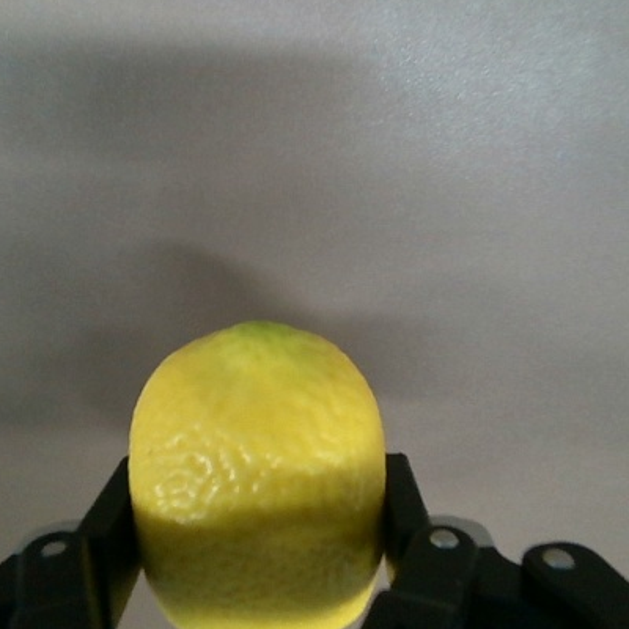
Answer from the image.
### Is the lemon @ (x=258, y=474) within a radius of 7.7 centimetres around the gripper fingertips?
yes

